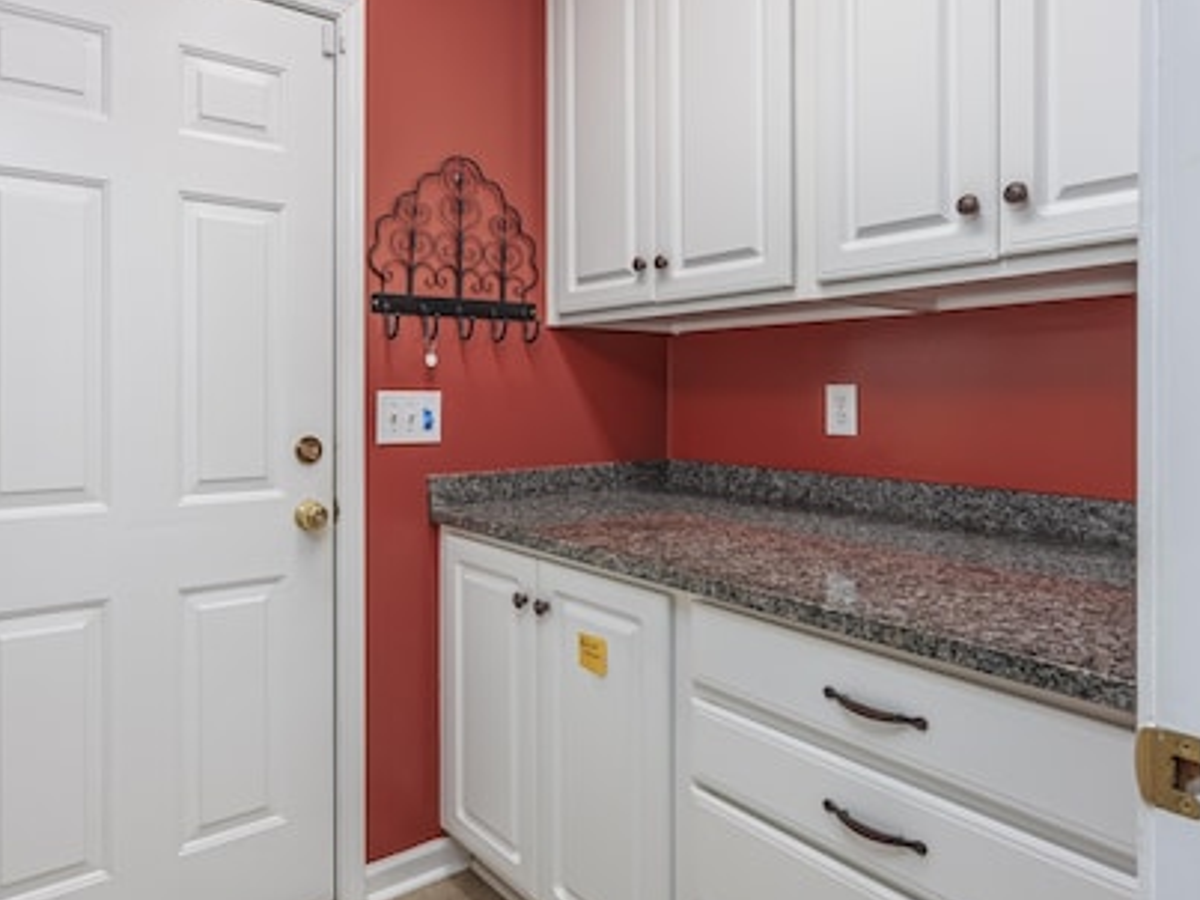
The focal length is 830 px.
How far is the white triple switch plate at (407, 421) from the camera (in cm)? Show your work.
Edge pixels: (374, 418), (442, 418)
True size ≈ 16.1 cm
Size in pixels = 442 − 374 = 68 px
Distance from the camera = focal length × true size ÷ size in pixels = 830 × 16.1 ÷ 68 = 196.5 cm
